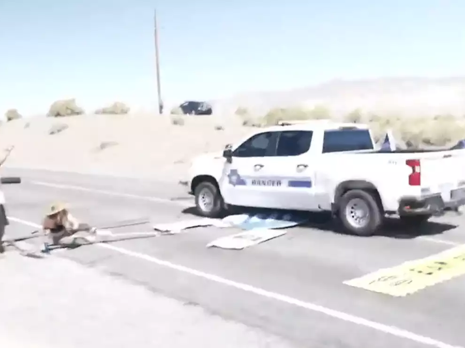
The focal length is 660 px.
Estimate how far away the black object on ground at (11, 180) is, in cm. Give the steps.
Edges: (0, 180), (21, 180)
Real size ≈ 35.9 cm
Size in pixels = 21 - 0 = 21 px
Distance = focal length * real size / size in pixels = 660 * 35.9 / 21 = 1128.3 cm
